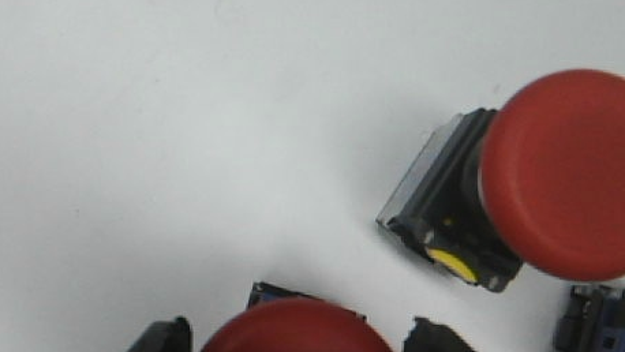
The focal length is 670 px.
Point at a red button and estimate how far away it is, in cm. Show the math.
Location: (584, 167)
Edges: (584, 70), (584, 280)
Size in pixels = 280 - 70 = 210 px
Actual size ~ 3.8 cm
Distance from the camera = focal length * actual size / size in pixels = 670 * 3.8 / 210 = 12.1 cm
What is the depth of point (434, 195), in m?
0.15
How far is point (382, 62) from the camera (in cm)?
19.4
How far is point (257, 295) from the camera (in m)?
0.18
